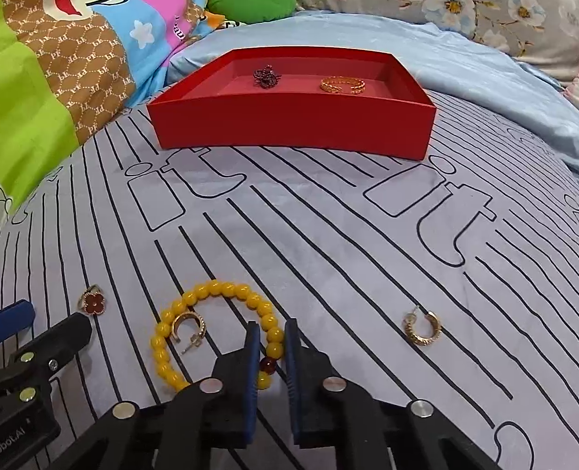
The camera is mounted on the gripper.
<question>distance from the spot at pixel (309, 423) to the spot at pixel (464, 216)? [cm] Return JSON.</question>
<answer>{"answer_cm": 17.1}</answer>
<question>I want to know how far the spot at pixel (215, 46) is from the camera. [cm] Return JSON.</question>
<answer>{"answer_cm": 46.1}</answer>
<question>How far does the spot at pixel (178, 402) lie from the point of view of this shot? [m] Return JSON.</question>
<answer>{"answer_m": 0.062}</answer>
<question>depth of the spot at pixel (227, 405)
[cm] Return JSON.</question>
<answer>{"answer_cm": 6.7}</answer>
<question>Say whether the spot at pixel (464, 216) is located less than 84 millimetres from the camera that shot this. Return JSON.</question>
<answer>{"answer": false}</answer>
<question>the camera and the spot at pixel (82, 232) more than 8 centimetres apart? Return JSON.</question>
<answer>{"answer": true}</answer>
